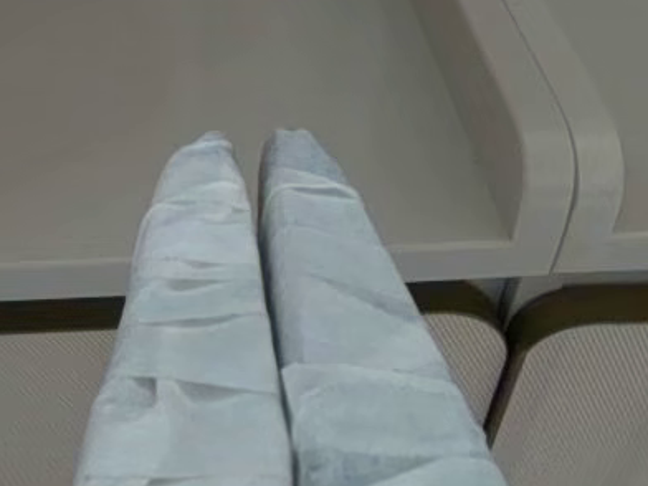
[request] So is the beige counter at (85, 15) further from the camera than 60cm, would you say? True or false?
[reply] false
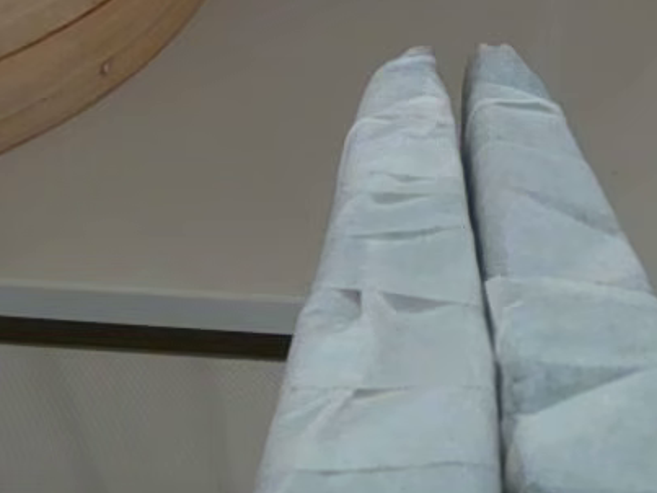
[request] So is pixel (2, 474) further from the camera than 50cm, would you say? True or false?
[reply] false
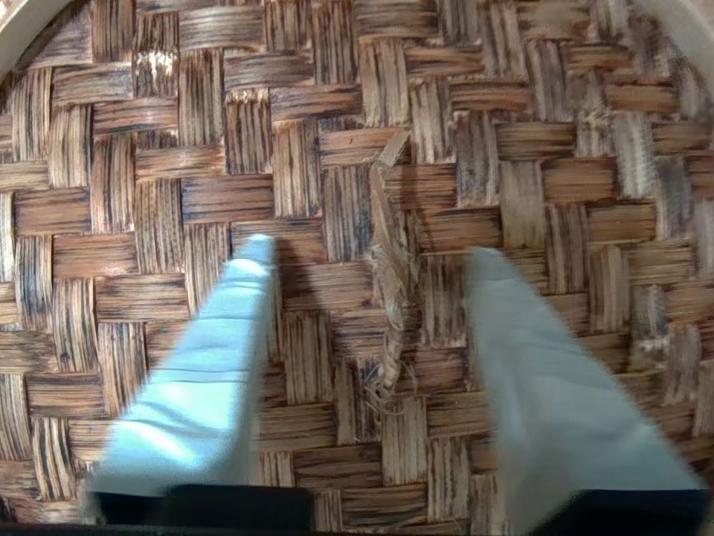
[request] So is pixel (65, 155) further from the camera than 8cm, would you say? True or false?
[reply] true
